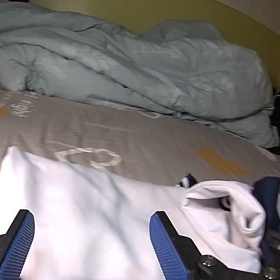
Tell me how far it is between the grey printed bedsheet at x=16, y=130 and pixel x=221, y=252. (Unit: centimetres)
39.5 cm
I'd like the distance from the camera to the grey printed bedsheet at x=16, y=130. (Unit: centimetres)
38.8 cm
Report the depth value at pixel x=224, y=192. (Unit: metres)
0.249 m
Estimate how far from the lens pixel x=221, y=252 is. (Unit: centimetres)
21.1 cm
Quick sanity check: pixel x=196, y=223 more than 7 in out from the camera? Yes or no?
Yes
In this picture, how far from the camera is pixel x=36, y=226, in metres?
0.155 m
